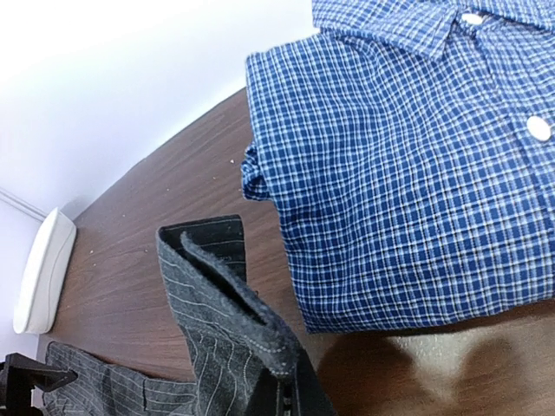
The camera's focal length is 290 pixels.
Operator: The spot at (373, 156) and the spot at (192, 161): which is further from the camera? Format: JSON
Robot: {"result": "spot at (192, 161)"}
Operator: is the spot at (114, 208) nearer to camera compared to the spot at (441, 365)
Format: JSON
Robot: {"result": false}
Operator: How far is the spot at (107, 198) from where the picture was taken, in centimetres? Format: JSON
Robot: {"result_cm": 61.0}
Operator: please estimate depth for the spot at (518, 94)
Report lengths in centimetres. Format: JSON
Robot: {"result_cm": 10.0}
Operator: Depth to the spot at (412, 340), please. Report lengths in centimetres. Format: JSON
Robot: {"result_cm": 16.3}
Operator: How far is the spot at (192, 161) to the spot at (412, 340), in centimetres? Format: JSON
Robot: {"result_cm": 37.9}
